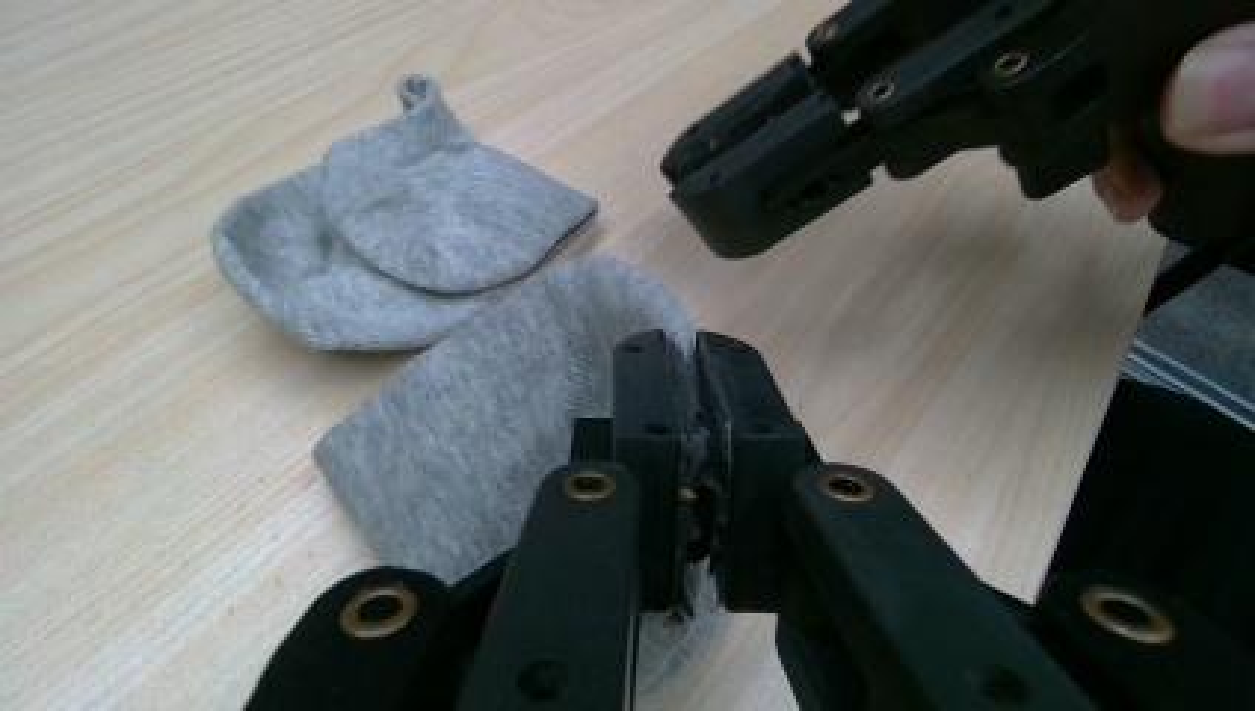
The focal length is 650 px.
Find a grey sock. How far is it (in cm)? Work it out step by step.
Position in the image: (436, 460)
Edge pixels: (368, 531), (658, 288)
Size in the image = √((658 - 368)² + (531 - 288)²) = 378 px
True size ≈ 7.5 cm
Distance from the camera = focal length · true size / size in the image = 650 · 7.5 / 378 = 12.9 cm
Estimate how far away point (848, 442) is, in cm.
17.0
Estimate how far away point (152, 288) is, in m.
0.17
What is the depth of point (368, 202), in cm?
17.7
